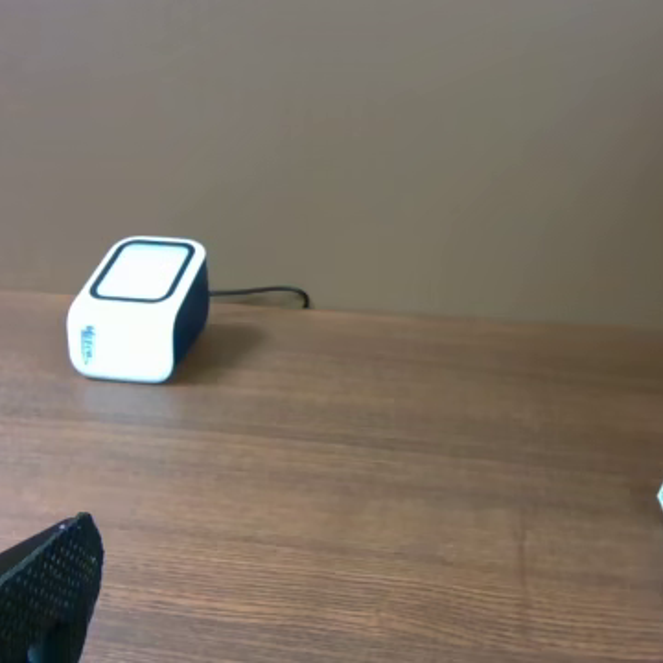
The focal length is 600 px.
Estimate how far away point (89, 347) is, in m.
0.484
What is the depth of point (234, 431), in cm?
43.9
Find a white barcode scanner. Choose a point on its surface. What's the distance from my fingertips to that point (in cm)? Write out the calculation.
Where the fingertips would meet: at (387, 548), depth ≈ 9.5 cm
White barcode scanner: at (139, 314), depth ≈ 47.6 cm
Forward = object depth − fingertip depth = 47.6 − 9.5 = 38.1 cm
Right of the fingertips ≈ -19.9 cm
Down from the fingertips ≈ -4.7 cm
Total distance = √(forward² + right² + down²) = √(38.1² + (-19.9)² + (-4.7)²) = 43.2 cm
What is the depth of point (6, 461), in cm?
39.7
